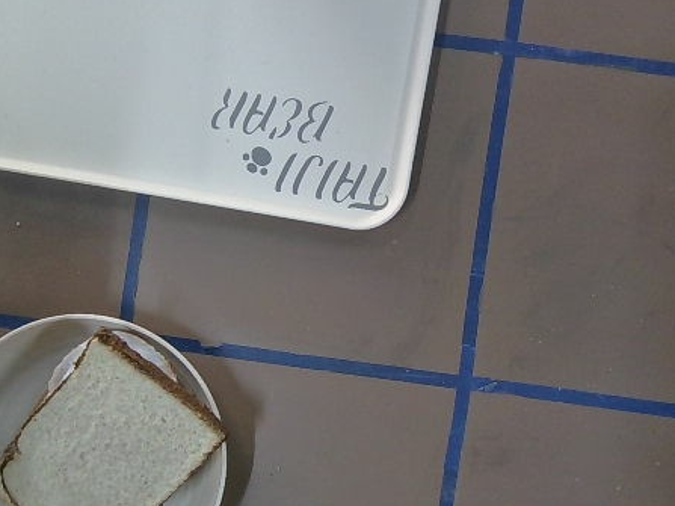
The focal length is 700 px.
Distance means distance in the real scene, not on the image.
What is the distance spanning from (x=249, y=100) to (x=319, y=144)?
0.06 m

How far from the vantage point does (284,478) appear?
0.50 metres

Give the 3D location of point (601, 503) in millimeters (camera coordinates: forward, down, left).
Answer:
(485, 178, -187)

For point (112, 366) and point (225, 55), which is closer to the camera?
point (112, 366)

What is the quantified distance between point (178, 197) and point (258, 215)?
0.06 metres

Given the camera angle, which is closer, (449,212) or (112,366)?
(112,366)

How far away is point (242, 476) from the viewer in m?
0.50

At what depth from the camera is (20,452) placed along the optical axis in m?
0.47

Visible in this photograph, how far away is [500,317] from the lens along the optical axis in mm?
494

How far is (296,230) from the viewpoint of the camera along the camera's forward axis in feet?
1.65

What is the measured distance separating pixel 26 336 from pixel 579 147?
406 mm

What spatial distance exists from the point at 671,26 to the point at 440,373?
0.29 metres

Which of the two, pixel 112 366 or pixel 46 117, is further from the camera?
pixel 46 117

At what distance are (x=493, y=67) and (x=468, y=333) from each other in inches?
7.46

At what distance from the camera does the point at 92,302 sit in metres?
0.51

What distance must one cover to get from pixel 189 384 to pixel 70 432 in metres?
0.08

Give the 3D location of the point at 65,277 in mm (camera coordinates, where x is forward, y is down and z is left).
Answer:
(512, 18, 195)

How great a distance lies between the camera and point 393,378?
0.50 metres

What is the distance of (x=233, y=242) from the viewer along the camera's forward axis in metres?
0.51

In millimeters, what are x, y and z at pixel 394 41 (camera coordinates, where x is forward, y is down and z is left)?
(503, -149, -41)

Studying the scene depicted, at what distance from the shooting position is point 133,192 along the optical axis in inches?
20.08
